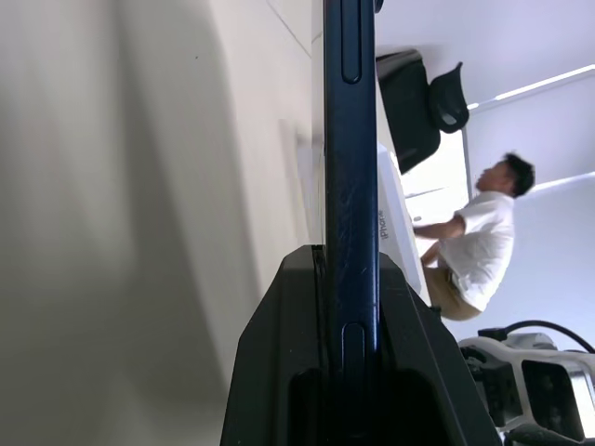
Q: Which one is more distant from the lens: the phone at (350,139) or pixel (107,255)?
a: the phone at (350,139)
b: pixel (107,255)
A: b
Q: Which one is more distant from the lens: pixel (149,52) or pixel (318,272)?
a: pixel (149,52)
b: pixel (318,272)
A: a
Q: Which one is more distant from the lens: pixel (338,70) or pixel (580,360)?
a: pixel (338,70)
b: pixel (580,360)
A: b
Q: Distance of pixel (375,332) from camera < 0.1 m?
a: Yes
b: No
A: a
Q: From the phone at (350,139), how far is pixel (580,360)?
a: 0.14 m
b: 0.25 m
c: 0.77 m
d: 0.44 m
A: b
